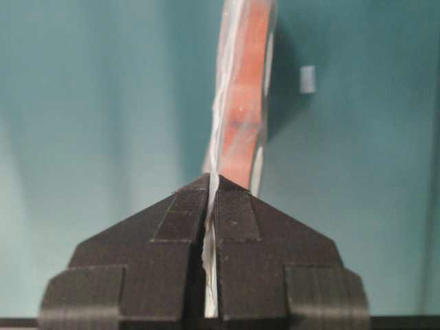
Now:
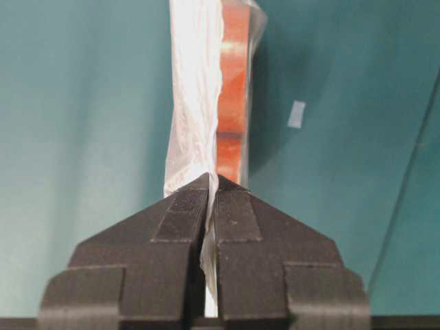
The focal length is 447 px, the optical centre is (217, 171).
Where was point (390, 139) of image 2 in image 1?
[411, 82]
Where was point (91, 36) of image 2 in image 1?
[105, 56]
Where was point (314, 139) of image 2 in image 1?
[332, 100]
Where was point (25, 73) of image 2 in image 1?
[60, 102]
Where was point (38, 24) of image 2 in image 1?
[60, 57]
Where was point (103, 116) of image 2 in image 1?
[133, 124]
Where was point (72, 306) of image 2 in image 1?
on the gripper
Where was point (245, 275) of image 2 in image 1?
on the gripper
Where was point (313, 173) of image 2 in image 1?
[339, 134]
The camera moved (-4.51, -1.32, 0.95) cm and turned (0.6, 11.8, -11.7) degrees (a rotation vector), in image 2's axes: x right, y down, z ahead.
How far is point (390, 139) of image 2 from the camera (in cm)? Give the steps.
In image 1: (411, 82)
Lens distortion: small
Corrected for the turn = (411, 82) rotated by (-0.6, -11.8, 11.7) degrees = (322, 122)
Disparity in x = 322 − 390 = -68 px
Pixels from centre = 322 − 217 = 105 px
Depth = (focal length × move right − pixels from centre × move ahead) / disparity = (447 × (-4.51) − 105 × 0.95) / (-68) = (-2015.97 − 99.75) / (-68) = -2115.72 / (-68) = 31.1 cm
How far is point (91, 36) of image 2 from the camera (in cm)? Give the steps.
In image 1: (105, 56)
Lens distortion: small
Corrected for the turn = (105, 56) rotated by (-0.6, -11.8, 11.7) degrees = (30, 21)
Disparity in x = 30 − 91 = -61 px
Pixels from centre = 30 − 217 = -187 px
Depth = (focal length × move right − pixels from centre × move ahead) / disparity = (447 × (-4.51) − (-187) × 0.95) / (-61) = (-2015.97 − (-177.65)) / (-61) = -1838.32 / (-61) = 30.1 cm
